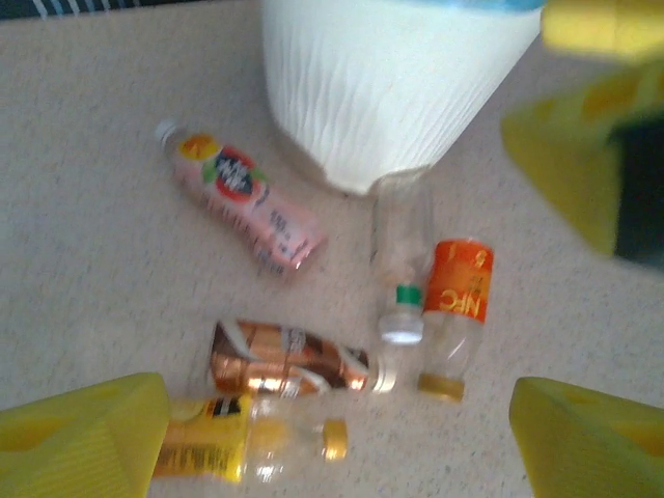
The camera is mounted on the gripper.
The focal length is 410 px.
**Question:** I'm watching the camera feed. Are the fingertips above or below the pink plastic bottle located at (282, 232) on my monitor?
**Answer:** In the picture, the fingertips are below the pink plastic bottle located at (282, 232).

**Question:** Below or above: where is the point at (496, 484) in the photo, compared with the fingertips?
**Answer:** The point at (496, 484) appears below the fingertips in the photo.

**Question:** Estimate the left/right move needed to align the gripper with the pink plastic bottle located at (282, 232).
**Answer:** Around 5.1 cm to the left.

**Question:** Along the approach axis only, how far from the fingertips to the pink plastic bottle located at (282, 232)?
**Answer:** The pink plastic bottle located at (282, 232) is 26.5 cm ahead.

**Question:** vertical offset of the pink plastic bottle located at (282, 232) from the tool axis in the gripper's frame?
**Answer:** For the arm to point straight at the pink plastic bottle located at (282, 232), its up/down shift in gripper coordinates is 8.1 cm down.

